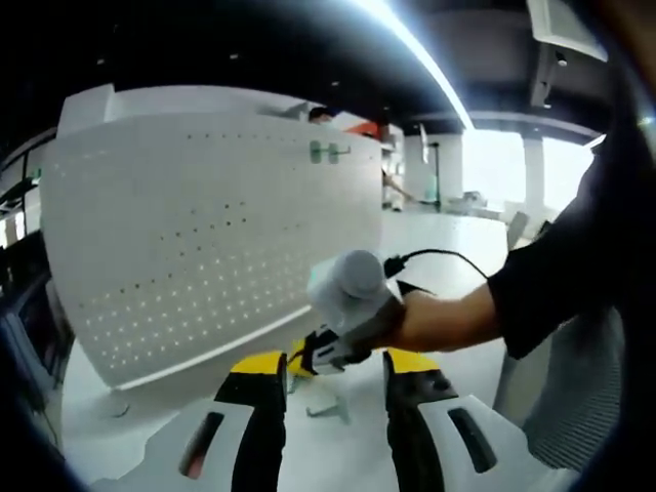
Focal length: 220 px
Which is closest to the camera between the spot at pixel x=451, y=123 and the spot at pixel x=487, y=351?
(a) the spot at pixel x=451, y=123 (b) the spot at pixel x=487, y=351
b
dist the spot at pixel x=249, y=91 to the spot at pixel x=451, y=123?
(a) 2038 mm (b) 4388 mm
b
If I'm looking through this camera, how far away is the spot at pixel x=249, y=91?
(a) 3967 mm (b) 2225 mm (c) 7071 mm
b
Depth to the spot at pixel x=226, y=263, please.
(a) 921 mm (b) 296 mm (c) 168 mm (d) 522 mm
b
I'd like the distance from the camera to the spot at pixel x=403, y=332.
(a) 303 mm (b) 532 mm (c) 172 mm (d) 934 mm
c
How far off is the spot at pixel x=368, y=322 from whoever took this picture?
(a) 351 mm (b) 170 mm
b
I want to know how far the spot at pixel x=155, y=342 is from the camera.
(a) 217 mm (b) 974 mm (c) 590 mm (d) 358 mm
a
